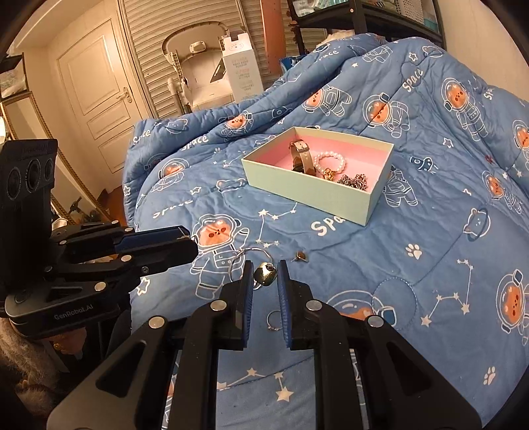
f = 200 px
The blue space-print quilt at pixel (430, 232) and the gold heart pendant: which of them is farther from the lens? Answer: That would be the blue space-print quilt.
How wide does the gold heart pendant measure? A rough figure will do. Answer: I'd say 15 millimeters.
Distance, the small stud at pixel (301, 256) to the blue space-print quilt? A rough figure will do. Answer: Roughly 170 millimeters.
